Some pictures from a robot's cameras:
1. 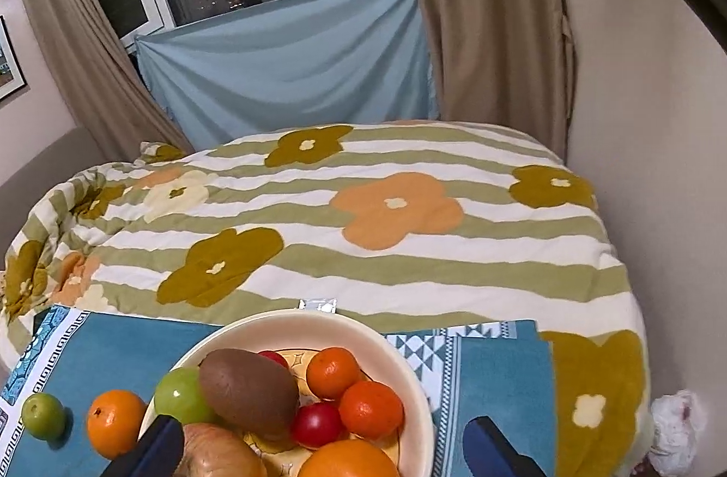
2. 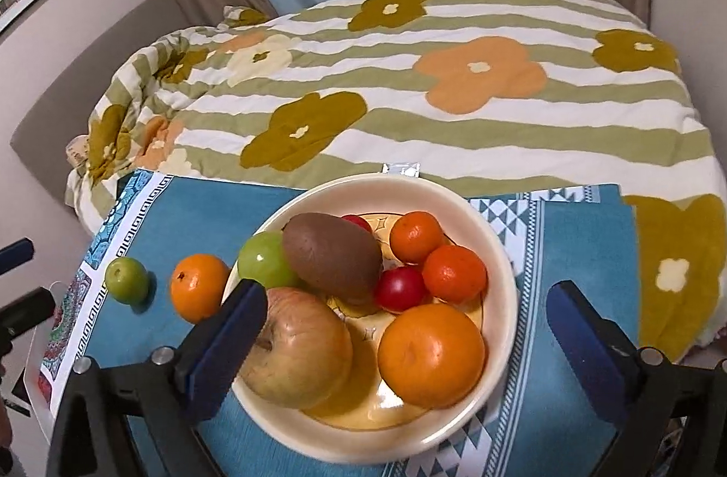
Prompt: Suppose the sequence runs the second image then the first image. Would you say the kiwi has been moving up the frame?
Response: No

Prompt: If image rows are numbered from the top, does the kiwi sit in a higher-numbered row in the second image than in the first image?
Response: No

